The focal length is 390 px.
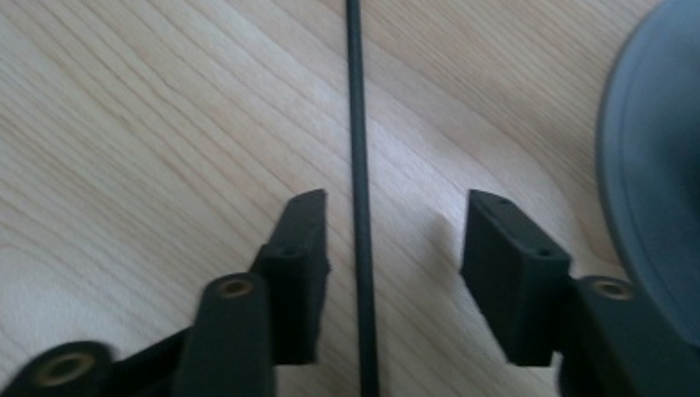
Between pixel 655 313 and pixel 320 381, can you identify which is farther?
pixel 320 381

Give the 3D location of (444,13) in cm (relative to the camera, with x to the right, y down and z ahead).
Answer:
(3.3, -6.4, 13.4)

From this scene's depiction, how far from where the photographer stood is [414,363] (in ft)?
0.38

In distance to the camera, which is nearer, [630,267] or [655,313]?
[655,313]

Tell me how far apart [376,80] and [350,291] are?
6.9 cm

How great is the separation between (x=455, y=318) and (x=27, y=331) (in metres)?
0.13

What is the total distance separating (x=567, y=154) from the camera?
12.5 cm

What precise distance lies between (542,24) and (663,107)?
4.7 centimetres

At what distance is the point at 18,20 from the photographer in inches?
5.42

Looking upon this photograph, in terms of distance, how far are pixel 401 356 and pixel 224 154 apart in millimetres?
83

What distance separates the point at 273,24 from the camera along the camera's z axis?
0.14 metres

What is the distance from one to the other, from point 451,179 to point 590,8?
8.0 centimetres

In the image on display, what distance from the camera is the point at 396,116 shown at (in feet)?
0.42

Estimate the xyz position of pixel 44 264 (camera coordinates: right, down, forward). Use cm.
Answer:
(-9.4, 2.0, 12.3)

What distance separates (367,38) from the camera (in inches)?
5.25

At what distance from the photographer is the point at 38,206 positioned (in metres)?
0.13

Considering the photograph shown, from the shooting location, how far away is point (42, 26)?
0.14m

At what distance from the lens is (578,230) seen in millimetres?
120

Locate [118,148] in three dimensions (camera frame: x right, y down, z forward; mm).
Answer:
(-75, -16, 129)

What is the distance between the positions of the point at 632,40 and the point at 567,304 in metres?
0.11
